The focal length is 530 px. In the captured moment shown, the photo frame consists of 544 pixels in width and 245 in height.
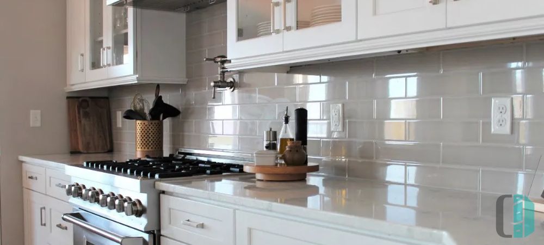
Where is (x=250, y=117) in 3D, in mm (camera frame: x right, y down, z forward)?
(-110, -24, 2729)

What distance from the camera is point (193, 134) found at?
319cm

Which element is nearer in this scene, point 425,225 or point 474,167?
point 425,225

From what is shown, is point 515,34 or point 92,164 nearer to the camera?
point 515,34

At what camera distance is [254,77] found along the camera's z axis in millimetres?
2707

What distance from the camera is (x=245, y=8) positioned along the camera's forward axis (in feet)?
7.39

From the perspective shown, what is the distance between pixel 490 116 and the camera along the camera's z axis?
1745 millimetres

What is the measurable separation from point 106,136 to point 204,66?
1341mm

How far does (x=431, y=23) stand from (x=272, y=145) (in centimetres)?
94

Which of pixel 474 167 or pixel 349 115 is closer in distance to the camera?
pixel 474 167

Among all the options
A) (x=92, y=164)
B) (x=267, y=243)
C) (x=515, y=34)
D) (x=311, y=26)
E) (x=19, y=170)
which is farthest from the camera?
(x=19, y=170)

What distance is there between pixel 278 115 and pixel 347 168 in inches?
19.2

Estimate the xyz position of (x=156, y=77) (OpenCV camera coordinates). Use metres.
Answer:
(-0.67, -0.26, 3.10)

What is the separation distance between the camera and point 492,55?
1.74m

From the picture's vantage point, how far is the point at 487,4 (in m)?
1.40

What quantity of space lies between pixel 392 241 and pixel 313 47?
2.78 feet

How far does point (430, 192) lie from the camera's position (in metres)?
1.78

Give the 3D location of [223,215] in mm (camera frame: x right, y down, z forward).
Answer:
(-164, 312, 1795)

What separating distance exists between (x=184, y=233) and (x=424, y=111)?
3.23 feet

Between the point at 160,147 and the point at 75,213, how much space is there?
723 mm

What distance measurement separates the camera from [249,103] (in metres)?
2.74

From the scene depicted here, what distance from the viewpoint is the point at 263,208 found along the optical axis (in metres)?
1.61

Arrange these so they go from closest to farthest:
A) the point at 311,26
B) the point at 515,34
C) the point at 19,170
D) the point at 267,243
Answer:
the point at 515,34
the point at 267,243
the point at 311,26
the point at 19,170
